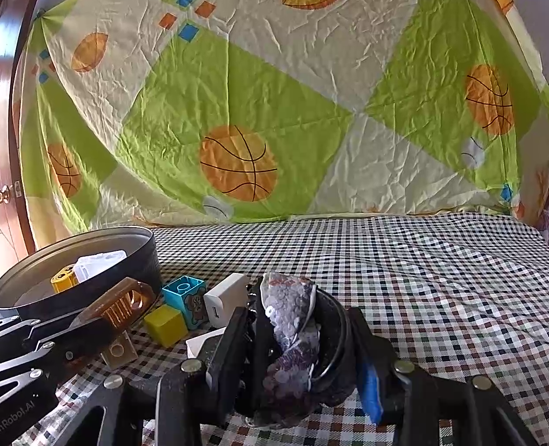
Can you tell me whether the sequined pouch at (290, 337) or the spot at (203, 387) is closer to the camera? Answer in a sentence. The spot at (203, 387) is the nearer one.
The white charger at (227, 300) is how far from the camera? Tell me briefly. Roughly 23.5 cm from the viewpoint.
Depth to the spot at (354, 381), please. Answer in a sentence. The camera is 8.2 cm from the spot at (354, 381).
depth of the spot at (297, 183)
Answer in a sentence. The spot at (297, 183) sits about 52.4 cm away.
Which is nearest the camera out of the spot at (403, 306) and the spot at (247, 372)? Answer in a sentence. The spot at (247, 372) is nearer the lens.
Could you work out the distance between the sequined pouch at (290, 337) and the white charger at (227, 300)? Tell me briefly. Roughly 15.3 cm.
